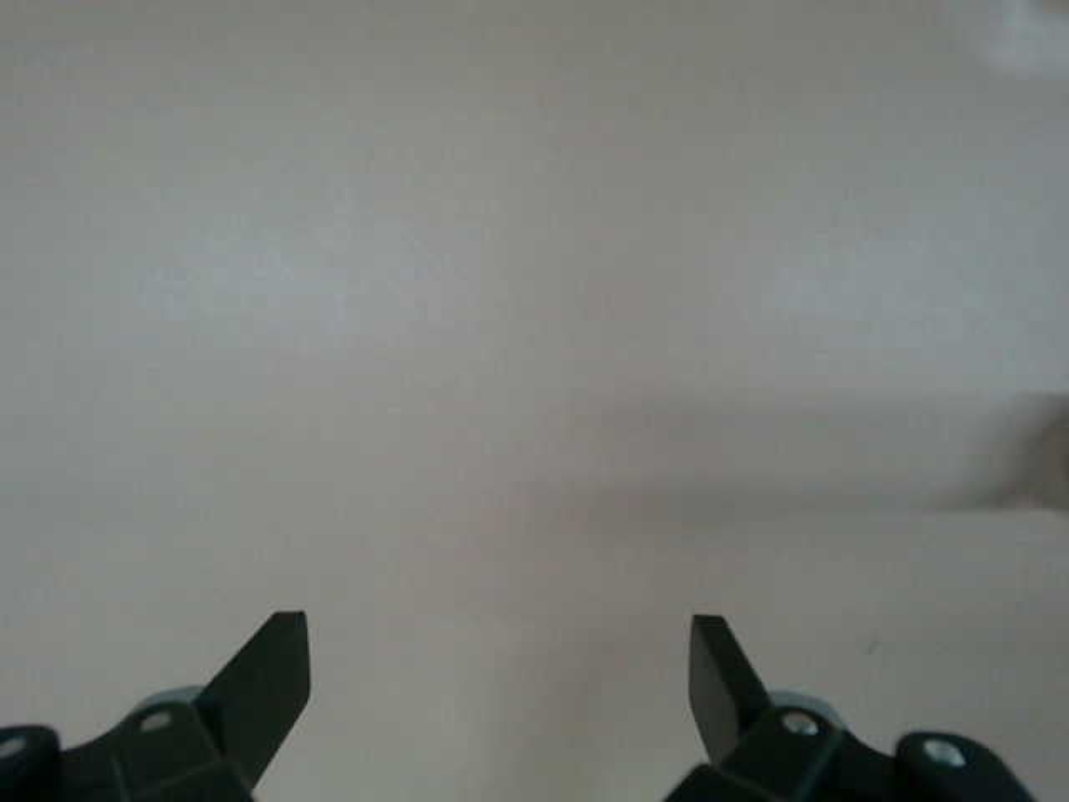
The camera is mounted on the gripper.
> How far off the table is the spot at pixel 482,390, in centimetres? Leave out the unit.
0.0
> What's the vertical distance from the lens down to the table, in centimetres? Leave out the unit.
61.9
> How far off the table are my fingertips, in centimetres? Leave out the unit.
46.3
